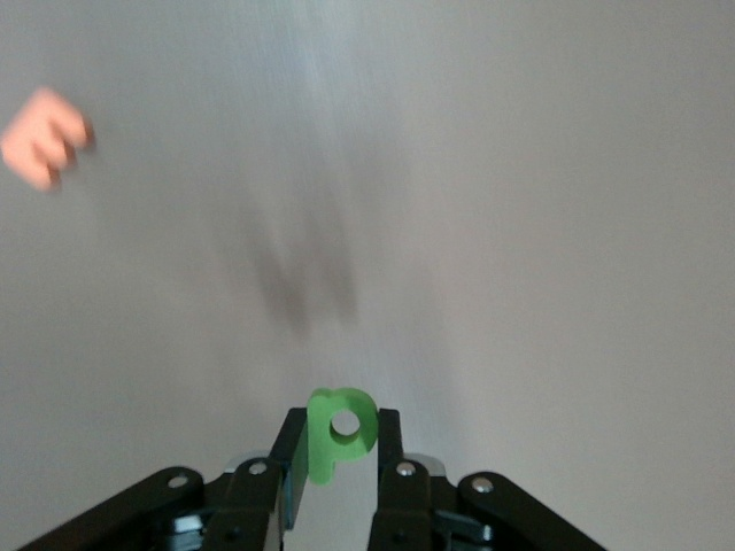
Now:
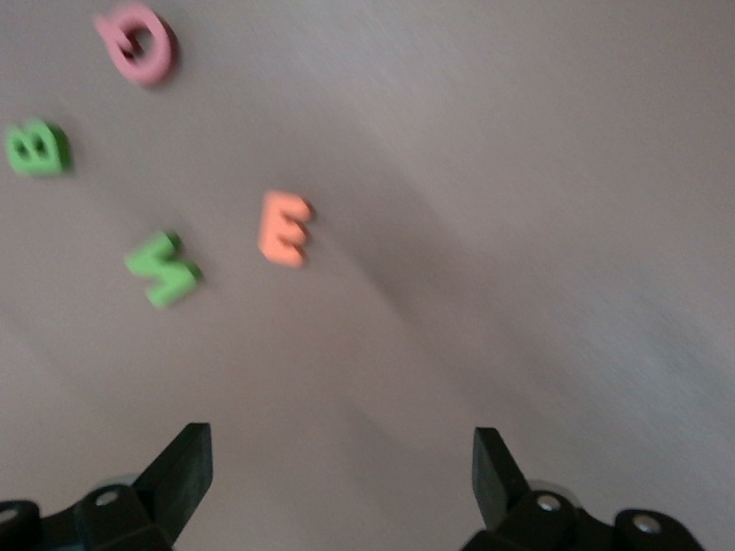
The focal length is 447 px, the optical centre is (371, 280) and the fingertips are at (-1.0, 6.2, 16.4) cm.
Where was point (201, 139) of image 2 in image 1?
out of view
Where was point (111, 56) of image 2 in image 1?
out of view
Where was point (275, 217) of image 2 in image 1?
[40, 122]
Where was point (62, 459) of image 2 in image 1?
out of view
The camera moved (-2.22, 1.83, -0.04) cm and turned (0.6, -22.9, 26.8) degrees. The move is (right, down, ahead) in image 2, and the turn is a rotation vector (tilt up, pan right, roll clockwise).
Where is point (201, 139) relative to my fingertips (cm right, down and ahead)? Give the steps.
Same point in image 1: out of view, so can't triangulate
Depth by eye ~ 22.2 cm
Right of the camera = (x - centre x) * depth / focal length = (201 - 371) * 22.2 / 447 = -8.4 cm
Down from the camera = (y - centre y) * depth / focal length = (139 - 280) * 22.2 / 447 = -7.0 cm
From the fingertips = (right, down, depth) - fingertips = (-8.4, -7.0, 22.2) - (-1.0, 6.2, 16.4) = (-7.4, -13.2, 5.8) cm
Is that point where the fingertips would close? no
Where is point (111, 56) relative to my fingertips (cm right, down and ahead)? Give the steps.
Same point in image 1: out of view, so can't triangulate
Depth by eye ~ 21.3 cm
Right of the camera ~ -12.5 cm
Down from the camera ~ -10.8 cm
From the fingertips = (right, down, depth) - fingertips = (-12.5, -10.8, 21.3) - (-1.0, 6.2, 16.4) = (-11.5, -17.0, 4.9) cm
Is that point where the fingertips would close? no
